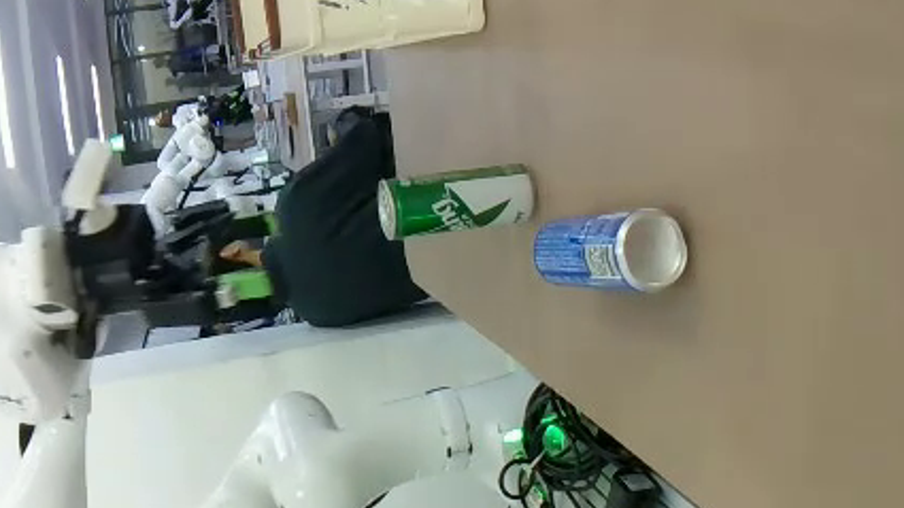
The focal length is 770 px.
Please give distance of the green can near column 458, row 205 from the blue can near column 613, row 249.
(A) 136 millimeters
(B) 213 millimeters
B
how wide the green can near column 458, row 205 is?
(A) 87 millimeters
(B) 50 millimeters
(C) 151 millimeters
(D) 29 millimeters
B
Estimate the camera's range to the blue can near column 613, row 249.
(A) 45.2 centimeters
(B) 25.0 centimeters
A
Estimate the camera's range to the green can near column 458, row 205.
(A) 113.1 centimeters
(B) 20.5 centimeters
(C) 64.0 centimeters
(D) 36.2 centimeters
C
